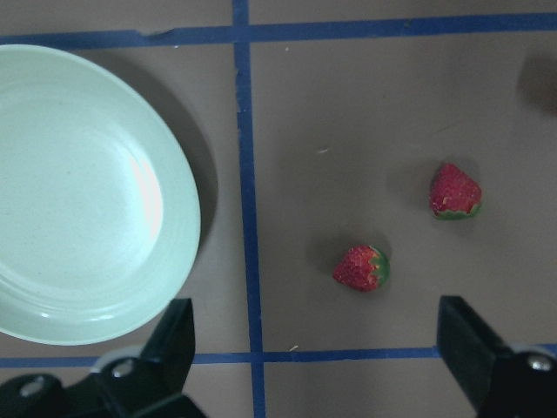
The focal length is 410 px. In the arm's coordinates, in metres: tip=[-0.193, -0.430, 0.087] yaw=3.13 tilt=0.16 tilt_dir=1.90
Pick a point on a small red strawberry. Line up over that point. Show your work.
Small red strawberry: pixel (362, 270)
Where the gripper would land: (295, 198)
Offset right in the picture ~ 0.041 m
Offset up in the picture ~ -0.042 m
Picture right, in the arm's axes = (cos(yaw), sin(yaw)) = (cos(3.13), sin(3.13)) = (-1.000, 0.012)
Picture up, in the arm's axes = (-sin(yaw), cos(yaw)) = (-0.012, -1.000)
Move = offset right * picture right + offset up * picture up = 0.041 * (-1.000, 0.012) + (-0.042) * (-0.012, -1.000) = (-0.040, 0.042) m
Target = tip + move = (-0.193, -0.430) + (-0.040, 0.042) = (-0.233, -0.388) m
Length of the move = sqrt((-0.040)**2 + 0.042**2) = 0.058 m
Lined up already (within 0.02 m)? 0.058 >= 0.02, so no
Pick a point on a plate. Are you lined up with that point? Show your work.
Plate: pixel (99, 200)
Where the gripper would land: (295, 198)
Offset right in the picture ~ -0.133 m
Offset up in the picture ~ 0.002 m
Picture right, in the arm's axes = (cos(yaw), sin(yaw)) = (cos(3.13), sin(3.13)) = (-1.000, 0.012)
Picture up, in the arm's axes = (-sin(yaw), cos(yaw)) = (-0.012, -1.000)
Move = offset right * picture right + offset up * picture up = -0.133 * (-1.000, 0.012) + 0.002 * (-0.012, -1.000) = (0.133, -0.004) m
Target = tip + move = (-0.193, -0.430) + (0.133, -0.004) = (-0.060, -0.434) m
Length of the move = sqrt(0.133**2 + (-0.004)**2) = 0.133 m
Lined up (within 0.02 m)? 0.133 >= 0.02, so no
